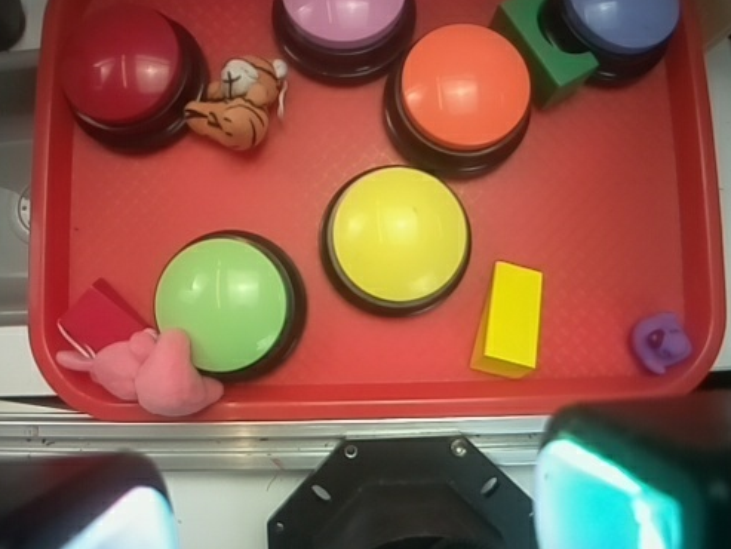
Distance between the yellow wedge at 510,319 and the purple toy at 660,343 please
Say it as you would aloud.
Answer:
ninety-one millimetres
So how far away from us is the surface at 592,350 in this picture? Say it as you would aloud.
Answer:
two hundred ninety-one millimetres
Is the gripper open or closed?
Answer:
The gripper is open, with its two fingers spread wide apart.
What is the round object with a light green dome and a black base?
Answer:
A push button
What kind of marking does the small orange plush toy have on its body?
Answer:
It has dark stripes.
